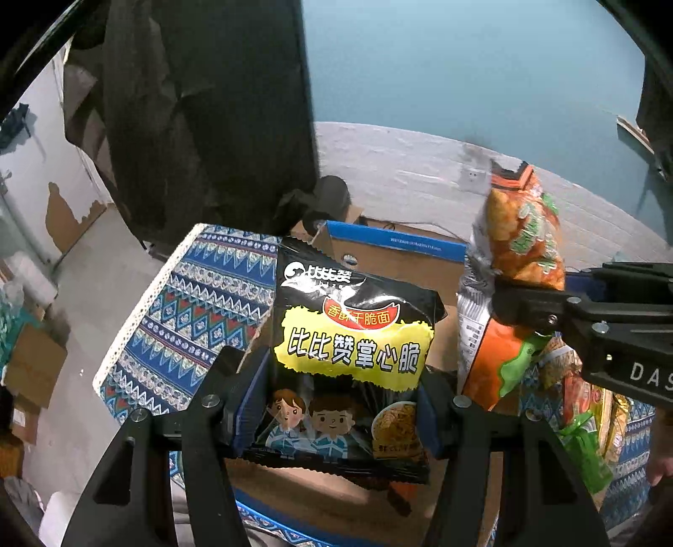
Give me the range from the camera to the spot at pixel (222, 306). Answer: about 37.7 cm
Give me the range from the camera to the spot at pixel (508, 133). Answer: about 53.8 cm
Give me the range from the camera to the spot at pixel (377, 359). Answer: about 9.6 cm
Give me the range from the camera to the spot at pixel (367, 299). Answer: about 10.6 cm
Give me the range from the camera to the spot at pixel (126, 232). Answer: about 121.7 cm
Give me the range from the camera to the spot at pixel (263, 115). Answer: about 52.2 cm
